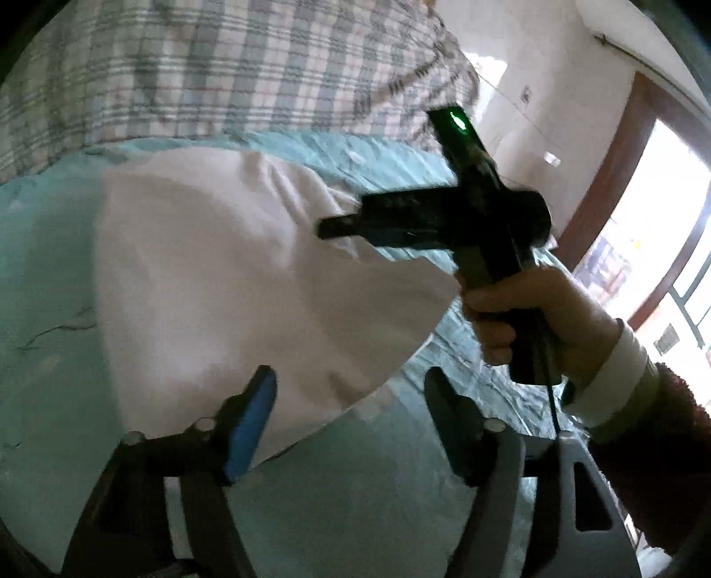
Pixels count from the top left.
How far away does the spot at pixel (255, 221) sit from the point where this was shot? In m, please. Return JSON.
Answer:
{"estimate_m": 0.223}
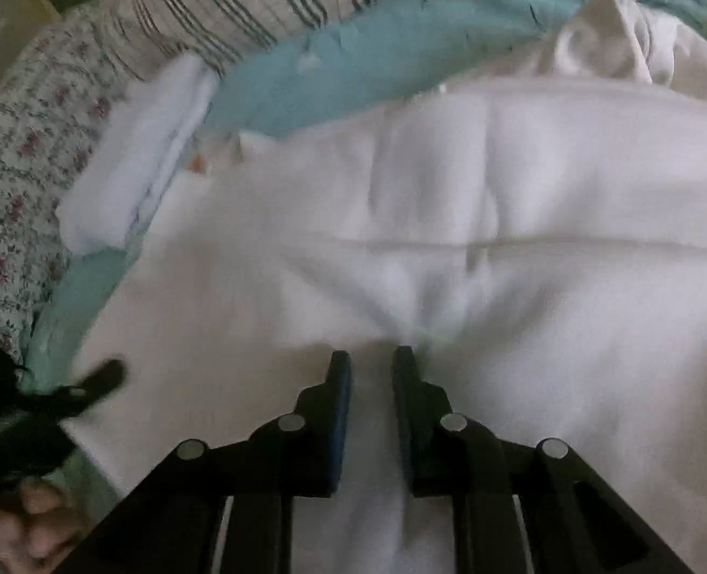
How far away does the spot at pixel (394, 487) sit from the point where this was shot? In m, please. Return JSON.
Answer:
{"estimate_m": 0.093}
